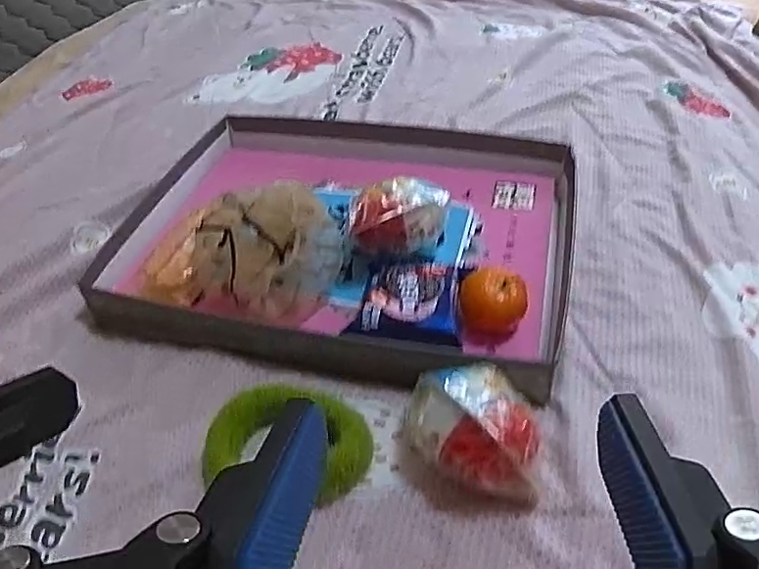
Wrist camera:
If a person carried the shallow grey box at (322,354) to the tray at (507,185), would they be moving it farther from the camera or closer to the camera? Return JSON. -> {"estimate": "farther"}
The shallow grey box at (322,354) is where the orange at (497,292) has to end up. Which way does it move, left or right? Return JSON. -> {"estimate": "left"}
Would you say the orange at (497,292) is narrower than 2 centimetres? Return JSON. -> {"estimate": false}
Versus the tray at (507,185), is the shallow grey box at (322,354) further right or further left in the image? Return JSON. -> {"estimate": "left"}
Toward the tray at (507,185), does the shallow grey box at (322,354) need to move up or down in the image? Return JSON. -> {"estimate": "up"}
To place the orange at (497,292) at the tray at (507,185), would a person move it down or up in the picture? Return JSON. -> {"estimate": "up"}
